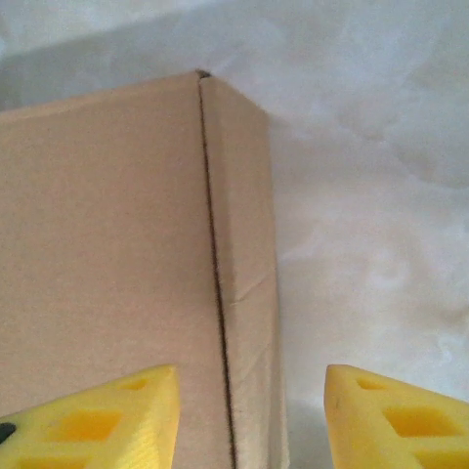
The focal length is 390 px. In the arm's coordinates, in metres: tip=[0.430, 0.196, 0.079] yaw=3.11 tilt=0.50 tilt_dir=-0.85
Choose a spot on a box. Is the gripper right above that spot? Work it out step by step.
Box: pixel (107, 219)
Going straight down, the gripper lands at: (309, 310)
Error right in the image ≈ -0.052 m
Error up in the image ≈ 0.039 m
Image right, in the arm's axes = (cos(yaw), sin(yaw)) = (cos(3.11), sin(3.11)) = (-1.000, 0.032)
Image up, in the arm's axes = (-sin(yaw), cos(yaw)) = (-0.032, -1.000)
Move = error right × image right + error up × image up = -0.052 × (-1.000, 0.032) + 0.039 × (-0.032, -1.000) = (0.051, -0.041) m
Target = tip + move = (0.430, 0.196) + (0.051, -0.041) = (0.481, 0.155) m
Distance to move = √(0.051² + (-0.041)²) = 0.065 m
Lined up (within 0.02 m)? 0.065 ≥ 0.02, so no
